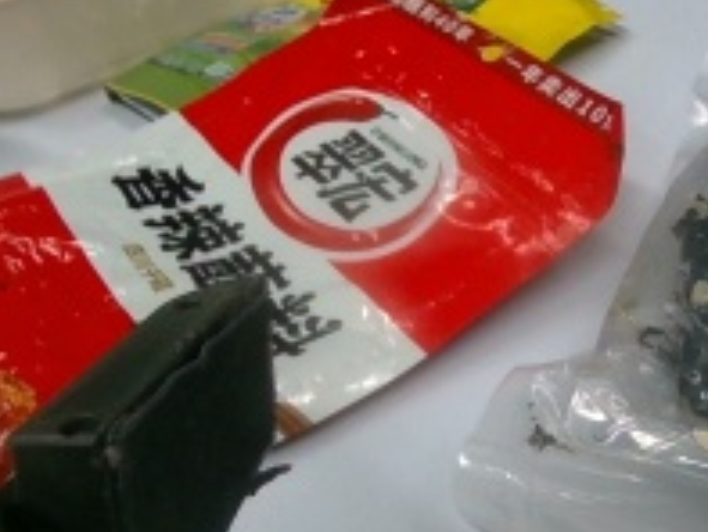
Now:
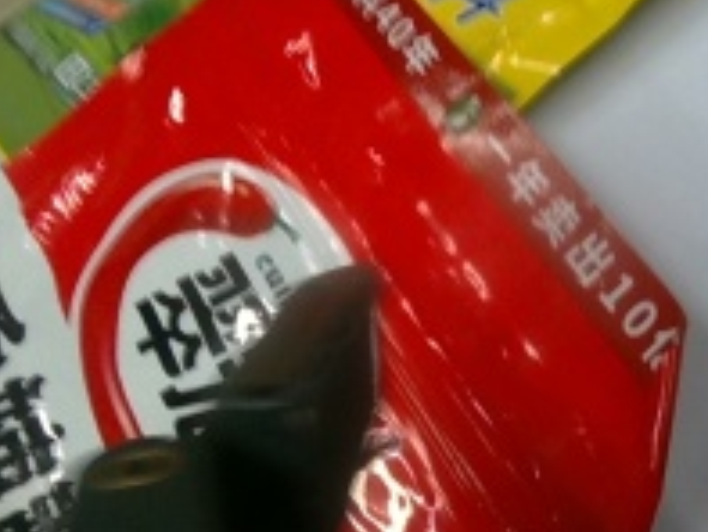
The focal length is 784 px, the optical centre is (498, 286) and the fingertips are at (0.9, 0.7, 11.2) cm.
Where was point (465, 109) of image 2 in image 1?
[491, 51]
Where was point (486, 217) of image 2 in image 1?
[509, 92]
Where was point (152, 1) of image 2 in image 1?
[265, 41]
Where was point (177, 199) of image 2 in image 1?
[314, 110]
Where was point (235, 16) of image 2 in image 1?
[343, 27]
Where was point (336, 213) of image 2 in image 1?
[418, 104]
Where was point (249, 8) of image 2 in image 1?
[352, 23]
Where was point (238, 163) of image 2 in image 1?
[355, 89]
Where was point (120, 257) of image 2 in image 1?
[274, 140]
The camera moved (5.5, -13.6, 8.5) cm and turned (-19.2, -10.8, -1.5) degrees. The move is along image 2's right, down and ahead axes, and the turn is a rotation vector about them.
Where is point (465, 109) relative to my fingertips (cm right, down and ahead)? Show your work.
Match in image 1: (491, 51)
Lens distortion: small
Corrected for the turn = (491, 51) rotated by (19.2, 10.8, 1.5) degrees = (666, -288)
Shift in y = -288 - 109 = -397 px
Pixels from centre = -288 - 286 = -574 px
Depth = (focal length * move down - pixels from centre * move ahead) / shift = (784 * (-13.6) - (-574) * 8.5) / (-397) = (-10662.4 - (-4879)) / (-397) = -5783.4 / (-397) = 14.6 cm
Right of the camera = (x - centre x) * depth / focal length = (465 - 498) * 14.6 / 784 = -0.6 cm
Down from the camera = (y - centre y) * depth / focal length = (109 - 286) * 14.6 / 784 = -3.3 cm
Offset = (right, down, depth) - fingertips = (-0.6, -3.3, 14.6) - (0.9, 0.7, 11.2) = (-1.5, -4.0, 3.4) cm
Would closing now pinch that exact spot? no
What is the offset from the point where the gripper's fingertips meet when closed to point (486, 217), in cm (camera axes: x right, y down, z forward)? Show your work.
Match in image 1: (509, 92)
Lens distortion: small
Corrected for the turn = (509, 92) rotated by (19.2, 10.8, 1.5) degrees = (685, -232)
Shift in y = -232 - 217 = -449 px
Pixels from centre = -232 - 286 = -518 px
Depth = (focal length * move down - pixels from centre * move ahead) / shift = (784 * (-13.6) - (-518) * 8.5) / (-449) = (-10662.4 - (-4403)) / (-449) = -6259.4 / (-449) = 13.9 cm
Right of the camera = (x - centre x) * depth / focal length = (486 - 498) * 13.9 / 784 = -0.2 cm
Down from the camera = (y - centre y) * depth / focal length = (217 - 286) * 13.9 / 784 = -1.2 cm
Offset = (right, down, depth) - fingertips = (-0.2, -1.2, 13.9) - (0.9, 0.7, 11.2) = (-1.1, -1.9, 2.7) cm
Would closing now pinch that exact spot? no
